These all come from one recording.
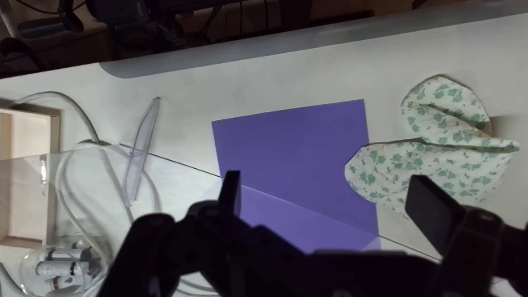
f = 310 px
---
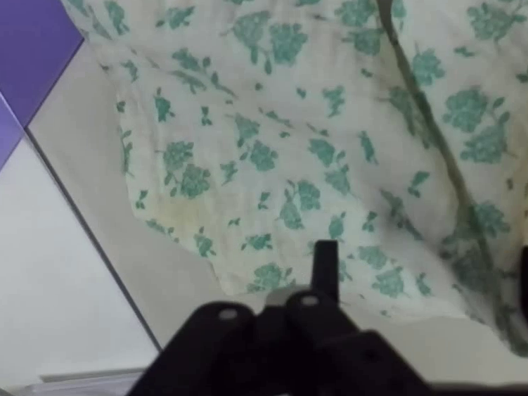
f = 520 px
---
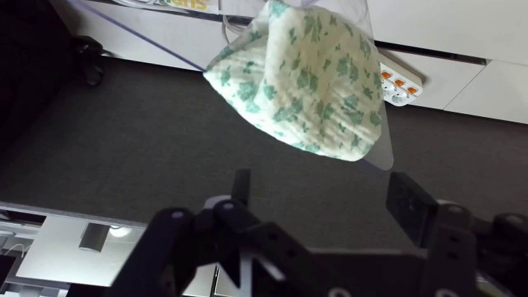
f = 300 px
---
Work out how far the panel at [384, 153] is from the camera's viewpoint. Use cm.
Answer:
Somewhere near 31.0cm.
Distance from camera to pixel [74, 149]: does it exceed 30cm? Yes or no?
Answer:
yes
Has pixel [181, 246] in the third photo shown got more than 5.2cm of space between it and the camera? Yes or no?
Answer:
yes
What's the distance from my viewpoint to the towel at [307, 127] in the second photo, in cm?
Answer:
18.1cm or so.
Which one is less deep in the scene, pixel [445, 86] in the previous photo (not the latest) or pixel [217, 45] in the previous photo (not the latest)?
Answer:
Closer: pixel [445, 86] in the previous photo (not the latest)
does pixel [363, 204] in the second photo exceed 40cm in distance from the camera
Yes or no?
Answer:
no
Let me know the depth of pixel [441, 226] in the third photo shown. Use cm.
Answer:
That's 10.1cm.
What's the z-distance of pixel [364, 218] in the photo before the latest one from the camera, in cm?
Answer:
Pixel [364, 218] in the photo before the latest one sits about 19.8cm away.
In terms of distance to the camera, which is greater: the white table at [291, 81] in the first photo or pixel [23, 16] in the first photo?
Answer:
Pixel [23, 16] in the first photo, I'd say.
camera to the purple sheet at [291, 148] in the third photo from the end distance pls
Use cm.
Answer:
52.7cm or so.
